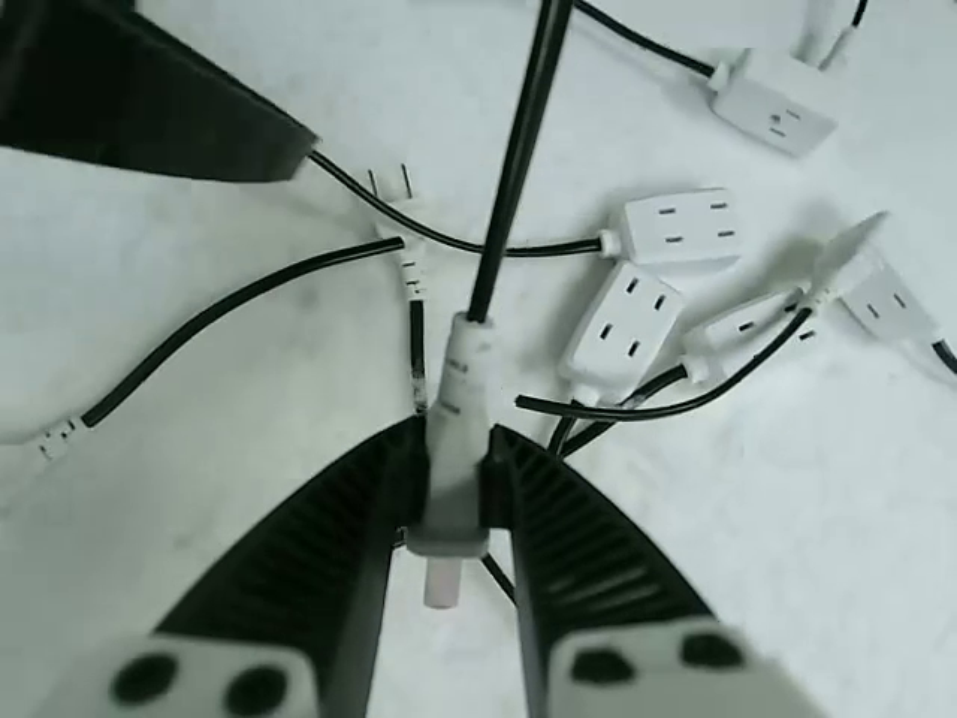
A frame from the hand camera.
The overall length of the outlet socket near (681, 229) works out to 2.0 inches.
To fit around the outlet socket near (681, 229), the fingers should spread 1.2 inches.
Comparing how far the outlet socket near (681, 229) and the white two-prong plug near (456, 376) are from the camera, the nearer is the white two-prong plug.
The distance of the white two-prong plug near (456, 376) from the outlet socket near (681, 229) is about 7.0 inches.
